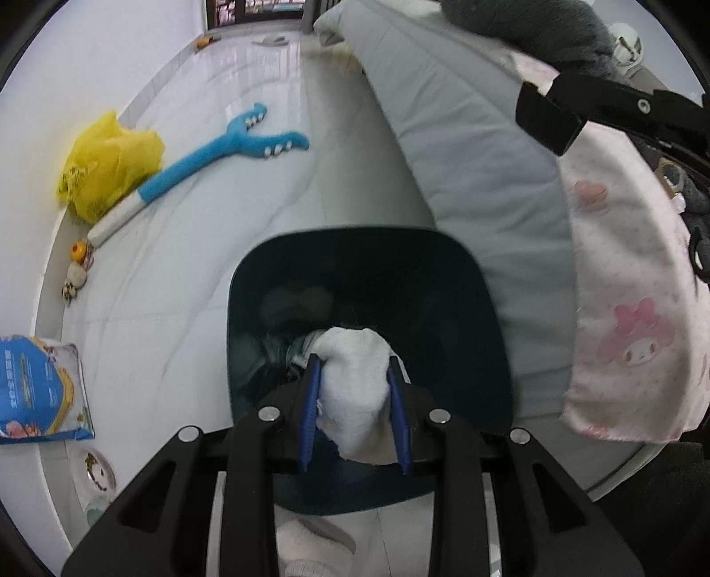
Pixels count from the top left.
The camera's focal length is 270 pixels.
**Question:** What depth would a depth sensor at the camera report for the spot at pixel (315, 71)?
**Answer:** roughly 87.3 cm

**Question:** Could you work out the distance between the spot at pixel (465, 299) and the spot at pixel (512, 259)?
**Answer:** roughly 6.3 cm

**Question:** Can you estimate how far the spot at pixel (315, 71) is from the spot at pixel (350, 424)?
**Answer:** roughly 127.5 cm

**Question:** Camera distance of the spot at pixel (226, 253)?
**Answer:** roughly 51.2 cm

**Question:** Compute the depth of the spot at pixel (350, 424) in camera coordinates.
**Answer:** roughly 10.2 cm

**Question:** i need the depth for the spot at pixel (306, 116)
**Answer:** roughly 71.7 cm

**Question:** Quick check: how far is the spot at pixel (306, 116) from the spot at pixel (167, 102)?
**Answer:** roughly 65.4 cm

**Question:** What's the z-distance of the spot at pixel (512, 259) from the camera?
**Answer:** roughly 22.6 cm

